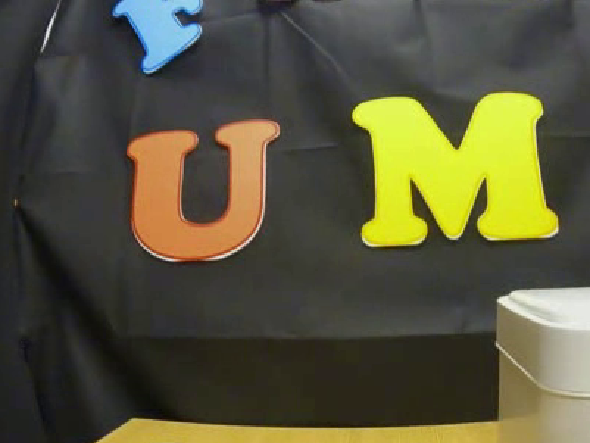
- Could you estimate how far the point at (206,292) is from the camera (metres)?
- Estimated at 0.747 metres.
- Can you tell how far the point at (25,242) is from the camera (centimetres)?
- Somewhere near 78.7 centimetres.
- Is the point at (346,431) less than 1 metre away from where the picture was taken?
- Yep
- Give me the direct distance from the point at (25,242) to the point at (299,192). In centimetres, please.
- Looks like 52.1 centimetres.
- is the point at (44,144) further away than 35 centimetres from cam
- Yep
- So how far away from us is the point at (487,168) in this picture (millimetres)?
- The depth is 718 millimetres.
